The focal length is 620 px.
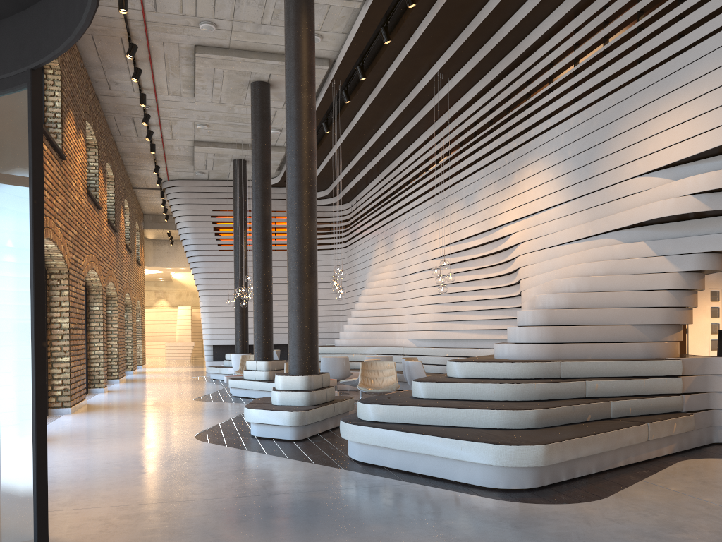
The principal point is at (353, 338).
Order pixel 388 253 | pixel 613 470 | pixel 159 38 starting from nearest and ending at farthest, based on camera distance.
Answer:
pixel 613 470 < pixel 159 38 < pixel 388 253

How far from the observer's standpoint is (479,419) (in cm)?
529

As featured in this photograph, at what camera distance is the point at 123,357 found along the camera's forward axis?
1710 cm

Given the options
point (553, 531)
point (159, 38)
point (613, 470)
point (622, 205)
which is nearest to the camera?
point (553, 531)

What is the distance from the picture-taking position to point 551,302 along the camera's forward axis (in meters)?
6.82

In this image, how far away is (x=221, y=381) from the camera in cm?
1642

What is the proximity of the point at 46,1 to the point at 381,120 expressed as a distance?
1114cm

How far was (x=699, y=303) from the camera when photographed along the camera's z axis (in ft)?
27.8

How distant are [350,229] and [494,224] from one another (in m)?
9.49

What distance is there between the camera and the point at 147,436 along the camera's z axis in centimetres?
741

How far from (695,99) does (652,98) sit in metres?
0.62

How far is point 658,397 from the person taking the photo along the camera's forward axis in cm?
610

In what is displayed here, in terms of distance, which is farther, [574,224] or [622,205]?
[574,224]

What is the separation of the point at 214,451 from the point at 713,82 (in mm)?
5968

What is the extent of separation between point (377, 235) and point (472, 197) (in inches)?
228

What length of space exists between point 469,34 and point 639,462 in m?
6.68

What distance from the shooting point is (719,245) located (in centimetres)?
617

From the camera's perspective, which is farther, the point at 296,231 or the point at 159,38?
the point at 159,38

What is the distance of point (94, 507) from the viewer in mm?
4331

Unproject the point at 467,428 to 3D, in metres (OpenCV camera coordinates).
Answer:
(0.98, 0.77, 5.36)

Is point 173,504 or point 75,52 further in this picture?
point 75,52

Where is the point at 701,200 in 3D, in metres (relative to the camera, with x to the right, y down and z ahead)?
(3.37, -1.34, 6.01)

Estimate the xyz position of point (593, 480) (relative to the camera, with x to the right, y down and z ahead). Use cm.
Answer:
(193, 114, 501)
